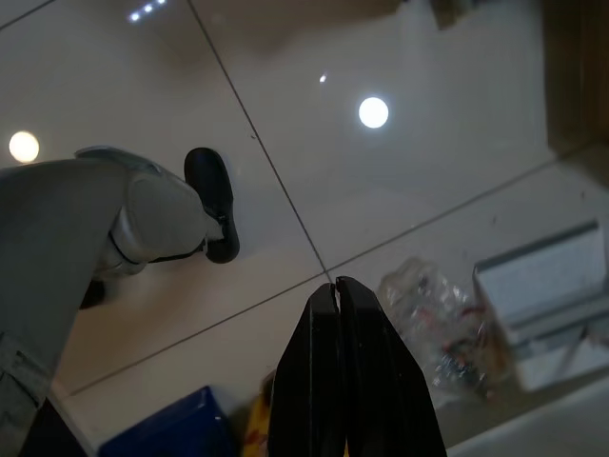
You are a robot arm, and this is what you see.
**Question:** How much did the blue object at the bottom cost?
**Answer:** The photo can't show what the blue object cost.

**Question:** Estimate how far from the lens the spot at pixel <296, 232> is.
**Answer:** 67.0cm.

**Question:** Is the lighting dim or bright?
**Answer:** Dim

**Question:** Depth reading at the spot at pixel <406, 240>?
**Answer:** 67.4cm.

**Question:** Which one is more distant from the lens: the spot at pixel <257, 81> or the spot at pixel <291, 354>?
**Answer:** The spot at pixel <257, 81>.

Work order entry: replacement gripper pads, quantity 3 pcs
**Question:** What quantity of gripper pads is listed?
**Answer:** The work order lists 3 pcs of gripper pads.

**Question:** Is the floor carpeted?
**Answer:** No

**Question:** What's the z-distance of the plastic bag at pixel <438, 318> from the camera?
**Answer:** 67.6cm.

